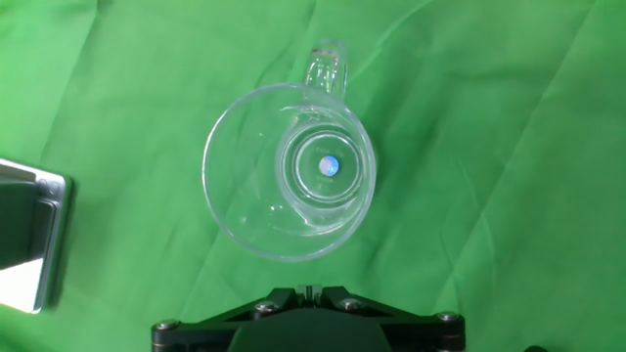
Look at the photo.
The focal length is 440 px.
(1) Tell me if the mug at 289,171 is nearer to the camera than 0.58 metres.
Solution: Yes
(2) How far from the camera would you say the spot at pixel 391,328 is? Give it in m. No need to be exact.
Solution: I'd say 0.12 metres.
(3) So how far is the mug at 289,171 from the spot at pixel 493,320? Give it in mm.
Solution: I get 191 millimetres.
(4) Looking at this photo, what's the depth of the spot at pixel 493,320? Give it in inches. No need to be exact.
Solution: I'd say 13 inches.
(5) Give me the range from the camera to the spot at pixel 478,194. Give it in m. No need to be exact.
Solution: I'd say 0.33 metres.
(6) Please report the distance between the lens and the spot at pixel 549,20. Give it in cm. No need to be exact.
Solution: 31 centimetres.
